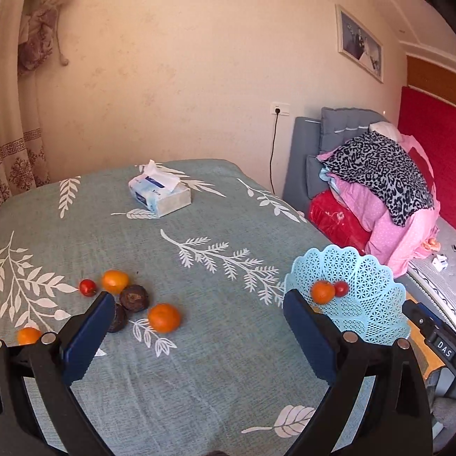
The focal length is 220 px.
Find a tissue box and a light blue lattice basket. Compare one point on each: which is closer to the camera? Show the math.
Tissue box: pixel (147, 190), depth ~ 45.9 cm
Light blue lattice basket: pixel (369, 310), depth ~ 25.0 cm
Compare the depths: 25.0 < 45.9
Answer: light blue lattice basket
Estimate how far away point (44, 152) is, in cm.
94.7
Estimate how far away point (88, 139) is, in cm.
103.0
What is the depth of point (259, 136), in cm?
142.6
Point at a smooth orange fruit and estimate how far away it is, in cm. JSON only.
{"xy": [163, 317], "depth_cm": 24.4}
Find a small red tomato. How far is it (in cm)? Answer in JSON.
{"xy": [87, 287], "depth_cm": 28.1}
